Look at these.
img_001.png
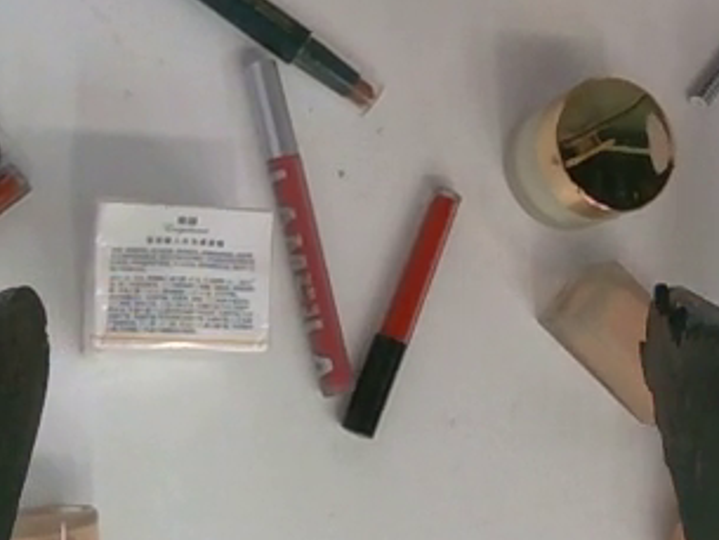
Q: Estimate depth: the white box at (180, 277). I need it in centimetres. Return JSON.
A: {"answer_cm": 32.8}
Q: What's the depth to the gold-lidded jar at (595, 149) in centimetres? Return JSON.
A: {"answer_cm": 39.6}
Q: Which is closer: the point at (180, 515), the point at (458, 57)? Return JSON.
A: {"answer": "point at (180, 515)"}
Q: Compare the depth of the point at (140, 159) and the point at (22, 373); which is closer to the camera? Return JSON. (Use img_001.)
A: {"answer": "point at (22, 373)"}
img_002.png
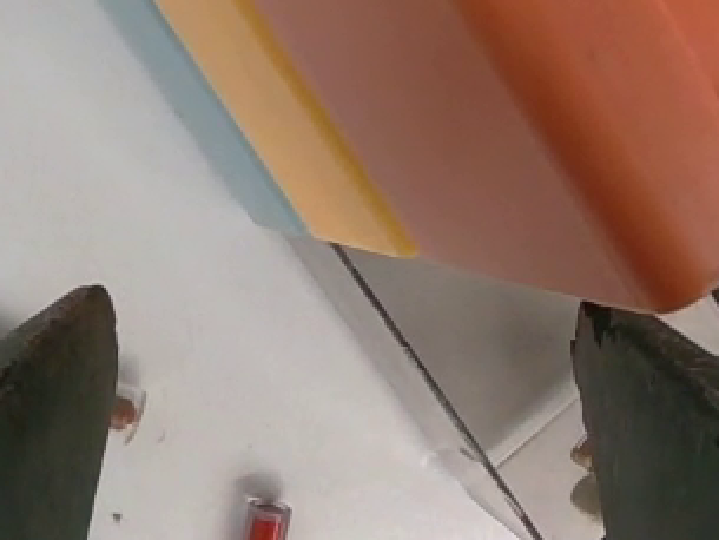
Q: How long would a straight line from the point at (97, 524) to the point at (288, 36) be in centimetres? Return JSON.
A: {"answer_cm": 19.5}
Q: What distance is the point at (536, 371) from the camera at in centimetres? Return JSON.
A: {"answer_cm": 33.1}
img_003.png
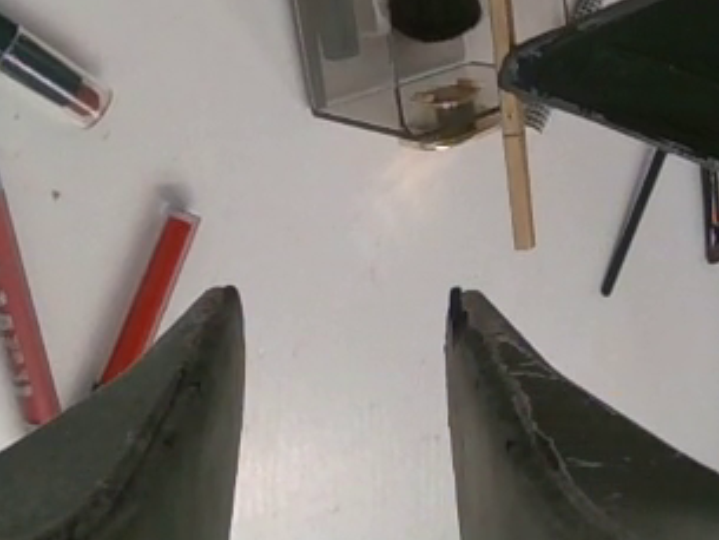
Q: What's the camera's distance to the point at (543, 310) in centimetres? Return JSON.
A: {"answer_cm": 47.1}
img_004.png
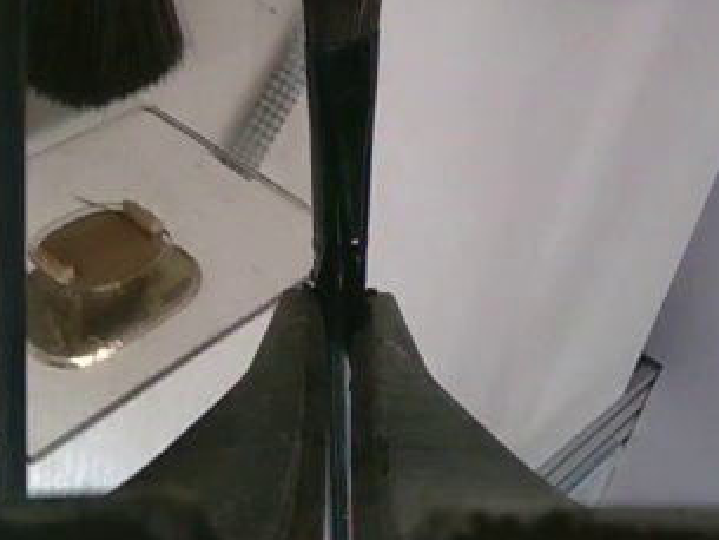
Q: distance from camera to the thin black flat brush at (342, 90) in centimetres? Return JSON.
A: {"answer_cm": 11.7}
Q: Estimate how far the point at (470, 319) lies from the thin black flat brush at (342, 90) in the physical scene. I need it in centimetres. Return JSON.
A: {"answer_cm": 35.6}
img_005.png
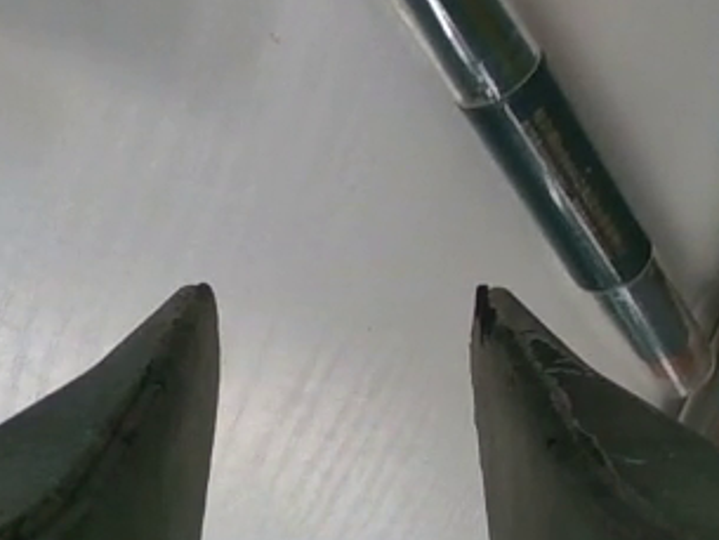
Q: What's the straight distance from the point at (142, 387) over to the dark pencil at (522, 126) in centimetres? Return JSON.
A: {"answer_cm": 9.2}
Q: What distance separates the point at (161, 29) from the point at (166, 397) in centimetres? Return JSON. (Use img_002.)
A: {"answer_cm": 10.7}
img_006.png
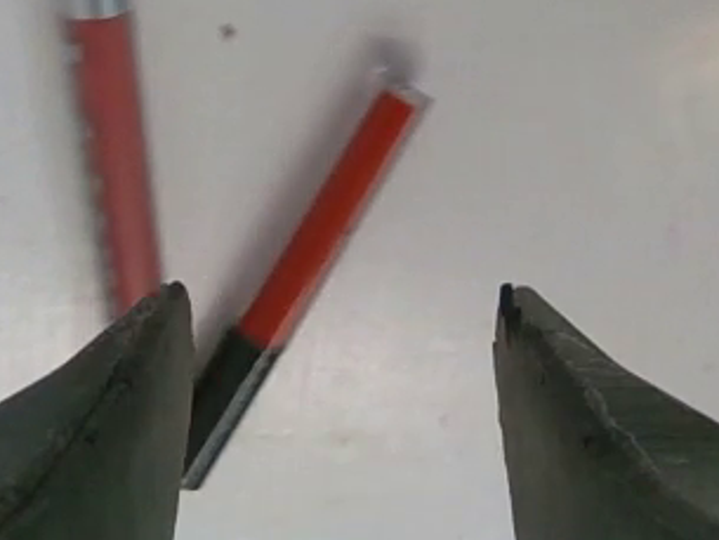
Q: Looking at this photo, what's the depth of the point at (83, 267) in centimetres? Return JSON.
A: {"answer_cm": 21.6}
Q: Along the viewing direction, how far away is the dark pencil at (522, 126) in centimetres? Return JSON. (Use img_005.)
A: {"answer_cm": 17.2}
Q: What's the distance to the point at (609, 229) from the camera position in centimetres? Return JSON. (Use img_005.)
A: {"answer_cm": 18.7}
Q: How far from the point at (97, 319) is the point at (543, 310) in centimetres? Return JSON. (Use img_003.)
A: {"answer_cm": 21.2}
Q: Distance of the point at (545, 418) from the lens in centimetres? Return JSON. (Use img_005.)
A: {"answer_cm": 9.6}
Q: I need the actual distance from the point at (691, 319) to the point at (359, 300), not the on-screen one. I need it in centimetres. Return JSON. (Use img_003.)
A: {"answer_cm": 21.2}
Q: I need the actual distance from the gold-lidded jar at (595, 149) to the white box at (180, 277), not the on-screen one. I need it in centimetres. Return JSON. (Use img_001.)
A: {"answer_cm": 17.2}
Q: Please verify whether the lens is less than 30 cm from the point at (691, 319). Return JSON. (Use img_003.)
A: {"answer": false}
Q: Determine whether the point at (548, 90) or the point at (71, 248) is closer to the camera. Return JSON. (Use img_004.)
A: {"answer": "point at (71, 248)"}
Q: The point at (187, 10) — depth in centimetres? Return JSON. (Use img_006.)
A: {"answer_cm": 20.1}
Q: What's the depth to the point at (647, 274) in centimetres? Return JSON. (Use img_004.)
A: {"answer_cm": 67.7}
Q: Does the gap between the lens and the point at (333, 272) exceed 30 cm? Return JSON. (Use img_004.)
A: {"answer": false}
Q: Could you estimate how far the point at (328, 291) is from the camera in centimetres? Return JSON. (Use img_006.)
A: {"answer_cm": 24.1}
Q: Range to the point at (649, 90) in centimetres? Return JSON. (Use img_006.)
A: {"answer_cm": 25.1}
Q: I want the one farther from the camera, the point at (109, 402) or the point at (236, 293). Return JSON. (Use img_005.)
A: {"answer": "point at (236, 293)"}
